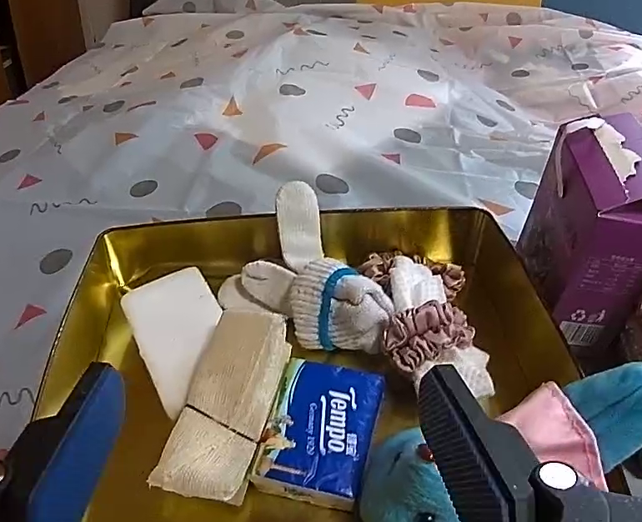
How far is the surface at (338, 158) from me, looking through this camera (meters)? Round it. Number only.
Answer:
0.48
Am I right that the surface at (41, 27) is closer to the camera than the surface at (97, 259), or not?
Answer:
no
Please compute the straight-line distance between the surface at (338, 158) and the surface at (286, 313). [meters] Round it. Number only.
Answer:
0.21
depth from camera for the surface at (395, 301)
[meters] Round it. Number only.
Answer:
0.30
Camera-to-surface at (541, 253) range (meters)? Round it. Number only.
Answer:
0.34
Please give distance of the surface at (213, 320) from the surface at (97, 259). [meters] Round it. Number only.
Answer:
0.09
